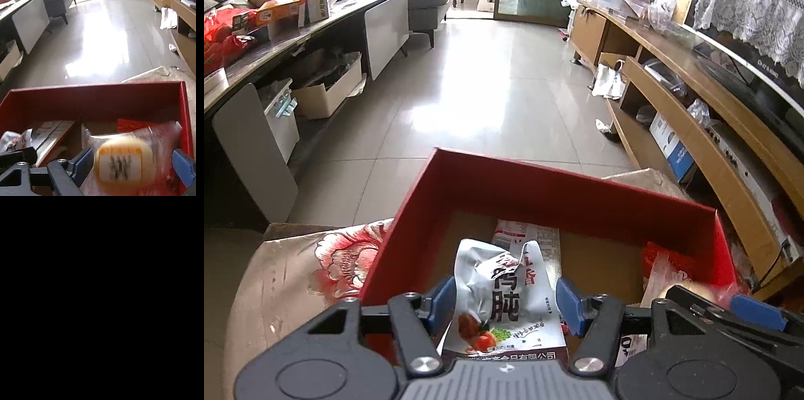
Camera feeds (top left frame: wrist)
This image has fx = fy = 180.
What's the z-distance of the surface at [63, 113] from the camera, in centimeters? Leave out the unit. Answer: 27.9
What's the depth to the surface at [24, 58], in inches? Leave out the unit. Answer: 48.7
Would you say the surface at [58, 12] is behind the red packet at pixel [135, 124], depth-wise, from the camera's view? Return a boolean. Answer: true
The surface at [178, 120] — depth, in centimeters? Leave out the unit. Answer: 20.4
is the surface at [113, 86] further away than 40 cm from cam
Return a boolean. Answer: false
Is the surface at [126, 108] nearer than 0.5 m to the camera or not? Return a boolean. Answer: true
